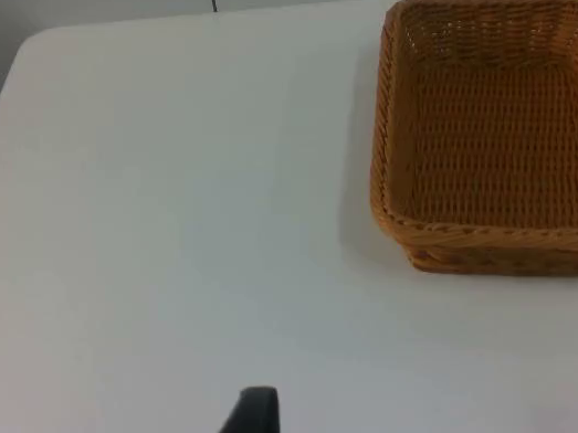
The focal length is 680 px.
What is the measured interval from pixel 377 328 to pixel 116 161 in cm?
29.4

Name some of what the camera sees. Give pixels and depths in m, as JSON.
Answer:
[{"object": "wicker basket", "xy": [506, 133], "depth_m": 0.592}]

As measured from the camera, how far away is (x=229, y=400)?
44.4 centimetres

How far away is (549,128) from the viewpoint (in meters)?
0.589

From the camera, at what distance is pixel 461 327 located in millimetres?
466

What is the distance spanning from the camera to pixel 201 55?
28.68 inches

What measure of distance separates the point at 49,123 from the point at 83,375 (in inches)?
11.81

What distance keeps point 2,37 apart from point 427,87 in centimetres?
52.2

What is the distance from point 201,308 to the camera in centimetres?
49.7

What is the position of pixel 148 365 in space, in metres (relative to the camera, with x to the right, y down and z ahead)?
(-0.097, 0.103, 0.468)

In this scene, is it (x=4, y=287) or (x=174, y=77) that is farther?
(x=174, y=77)

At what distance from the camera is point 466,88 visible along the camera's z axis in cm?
63.9

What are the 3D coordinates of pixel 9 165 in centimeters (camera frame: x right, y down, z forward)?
(-25.7, -4.7, 63.2)

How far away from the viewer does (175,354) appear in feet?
1.551

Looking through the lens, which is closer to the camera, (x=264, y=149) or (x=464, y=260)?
(x=464, y=260)

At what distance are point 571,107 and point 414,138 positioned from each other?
143mm

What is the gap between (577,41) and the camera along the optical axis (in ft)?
2.068

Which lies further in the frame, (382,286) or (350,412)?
(382,286)
